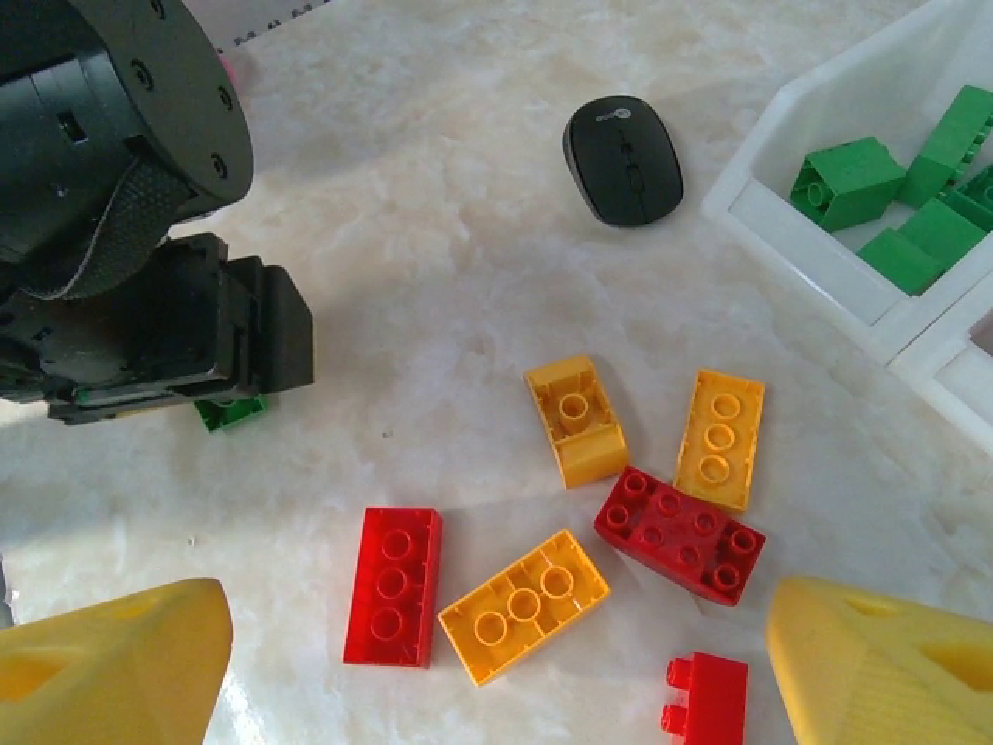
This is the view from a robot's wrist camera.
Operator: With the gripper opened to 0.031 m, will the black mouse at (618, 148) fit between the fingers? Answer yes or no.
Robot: No.
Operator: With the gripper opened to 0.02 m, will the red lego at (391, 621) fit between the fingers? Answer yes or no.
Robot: No.
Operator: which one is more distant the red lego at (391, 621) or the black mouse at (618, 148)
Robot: Looks like the black mouse.
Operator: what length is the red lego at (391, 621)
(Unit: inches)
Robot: I make the red lego at (391, 621) about 2.5 in.
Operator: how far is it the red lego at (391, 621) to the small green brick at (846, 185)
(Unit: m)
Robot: Around 0.303 m, point to point.
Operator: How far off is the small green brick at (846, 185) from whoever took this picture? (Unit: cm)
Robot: About 30.9 cm from the camera.
